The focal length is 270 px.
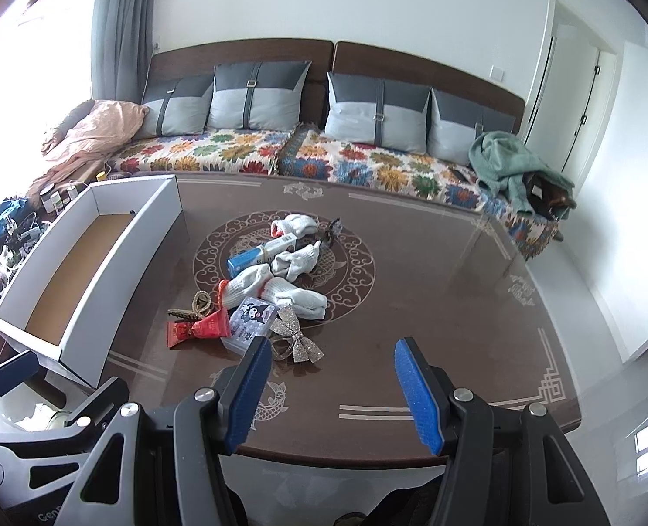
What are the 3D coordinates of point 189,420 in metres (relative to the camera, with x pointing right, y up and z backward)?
(-0.040, -0.046, -0.062)

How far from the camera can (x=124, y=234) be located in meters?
0.392

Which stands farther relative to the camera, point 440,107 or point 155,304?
point 440,107

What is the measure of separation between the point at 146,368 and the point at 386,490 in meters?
0.851

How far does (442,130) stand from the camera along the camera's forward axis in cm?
127.3

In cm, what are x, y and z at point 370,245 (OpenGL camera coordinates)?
(10.4, 4.0, -59.3)

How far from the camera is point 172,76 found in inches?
49.12

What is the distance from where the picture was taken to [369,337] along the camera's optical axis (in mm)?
421

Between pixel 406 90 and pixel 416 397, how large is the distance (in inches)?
62.29

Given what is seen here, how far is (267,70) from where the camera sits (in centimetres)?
120.6

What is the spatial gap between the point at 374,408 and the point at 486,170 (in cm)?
131.6

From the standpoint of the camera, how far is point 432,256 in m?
0.592

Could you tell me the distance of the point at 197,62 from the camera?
1.215 m

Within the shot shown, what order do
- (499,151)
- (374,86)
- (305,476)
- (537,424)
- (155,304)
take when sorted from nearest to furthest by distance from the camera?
(537,424) → (155,304) → (305,476) → (499,151) → (374,86)

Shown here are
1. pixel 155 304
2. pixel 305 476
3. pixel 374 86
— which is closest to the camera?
pixel 155 304

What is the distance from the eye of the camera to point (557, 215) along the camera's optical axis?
1081mm

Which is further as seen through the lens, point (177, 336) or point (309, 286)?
point (309, 286)

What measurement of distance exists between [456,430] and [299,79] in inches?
63.92

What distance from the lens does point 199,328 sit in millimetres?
351

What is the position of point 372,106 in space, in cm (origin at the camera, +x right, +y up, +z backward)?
(25.1, 83.4, -123.8)

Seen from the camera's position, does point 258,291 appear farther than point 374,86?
No

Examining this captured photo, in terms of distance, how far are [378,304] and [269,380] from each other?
9.17 inches

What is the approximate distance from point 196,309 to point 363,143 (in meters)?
1.235
